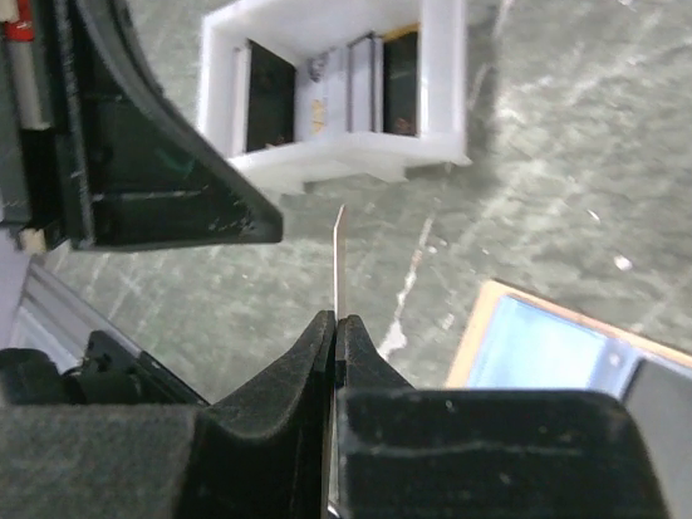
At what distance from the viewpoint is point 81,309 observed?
0.58 metres

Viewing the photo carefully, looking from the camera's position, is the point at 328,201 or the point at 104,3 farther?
the point at 328,201

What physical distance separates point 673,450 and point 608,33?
22.3cm

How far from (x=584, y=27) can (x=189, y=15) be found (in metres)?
0.39

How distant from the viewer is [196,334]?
1.489 feet

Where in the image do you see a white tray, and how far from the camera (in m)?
(430, 92), 0.289 m

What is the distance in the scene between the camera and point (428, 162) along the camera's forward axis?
1.056 ft

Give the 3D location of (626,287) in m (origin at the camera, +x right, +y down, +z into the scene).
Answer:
(0.148, 0.015, 0.255)

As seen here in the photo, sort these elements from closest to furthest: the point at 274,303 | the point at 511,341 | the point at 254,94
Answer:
1. the point at 511,341
2. the point at 254,94
3. the point at 274,303

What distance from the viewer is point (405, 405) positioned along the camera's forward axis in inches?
1.31

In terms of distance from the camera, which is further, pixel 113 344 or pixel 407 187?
pixel 113 344

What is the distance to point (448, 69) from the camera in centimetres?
29.2

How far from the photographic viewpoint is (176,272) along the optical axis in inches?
18.83

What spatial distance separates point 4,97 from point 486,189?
24.5 cm

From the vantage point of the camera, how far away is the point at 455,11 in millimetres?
295

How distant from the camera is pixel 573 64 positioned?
0.28 meters

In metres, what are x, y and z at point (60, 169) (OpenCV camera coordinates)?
(-0.109, -0.034, 0.190)

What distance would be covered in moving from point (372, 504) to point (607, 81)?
0.30 metres
